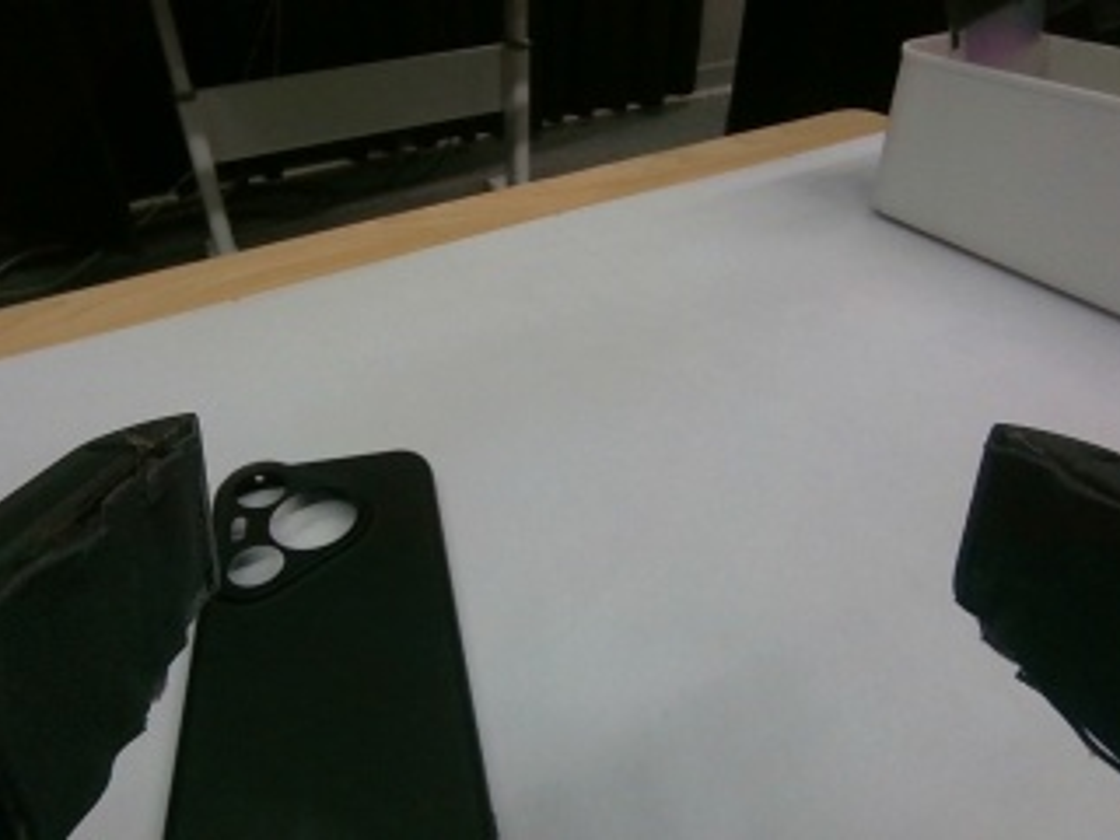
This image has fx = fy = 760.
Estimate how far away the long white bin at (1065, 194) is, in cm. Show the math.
Physical size ≈ 9.1 cm
Opposite edges: (1058, 287), (1111, 95)
Size in the image = √((1111 - 1058)² + (287 - 95)²) = 199 px
Depth = focal length · physical size / size in the image = 760 · 9.1 / 199 = 34.8 cm
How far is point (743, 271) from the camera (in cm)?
41.4
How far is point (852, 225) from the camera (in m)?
0.456
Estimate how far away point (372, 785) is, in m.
0.187
